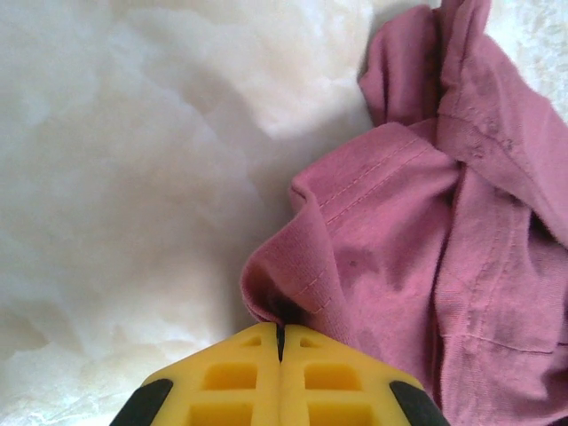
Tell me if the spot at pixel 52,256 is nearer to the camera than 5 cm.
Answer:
No
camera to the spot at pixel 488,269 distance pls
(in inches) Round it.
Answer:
5 in.
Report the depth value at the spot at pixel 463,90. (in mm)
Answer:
Around 137 mm.
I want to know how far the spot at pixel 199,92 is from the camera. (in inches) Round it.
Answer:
Close to 4 in.
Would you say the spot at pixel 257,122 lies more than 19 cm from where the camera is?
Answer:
No
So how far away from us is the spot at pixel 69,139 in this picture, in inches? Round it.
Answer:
Close to 4 in.
